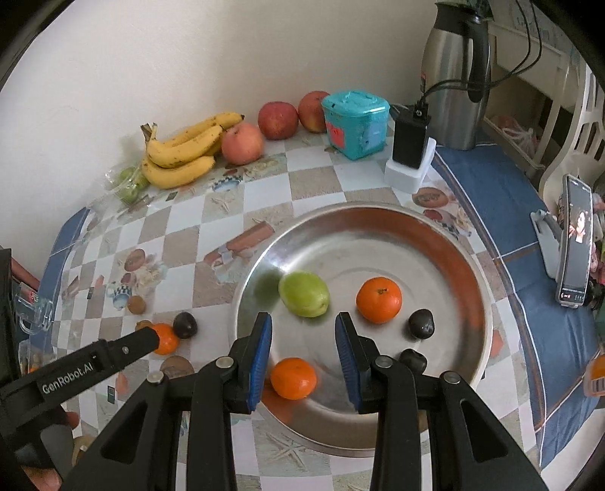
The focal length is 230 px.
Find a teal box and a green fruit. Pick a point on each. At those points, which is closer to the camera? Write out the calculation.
Teal box: pixel (356, 115), depth ≈ 24.9 cm
Green fruit: pixel (303, 292), depth ≈ 19.4 cm
Compare the depths: 19.4 < 24.9
Closer: green fruit
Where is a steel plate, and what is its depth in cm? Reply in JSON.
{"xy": [347, 243], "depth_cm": 24.4}
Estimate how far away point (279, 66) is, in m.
0.325
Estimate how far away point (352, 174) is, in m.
0.301
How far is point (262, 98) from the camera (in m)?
0.377
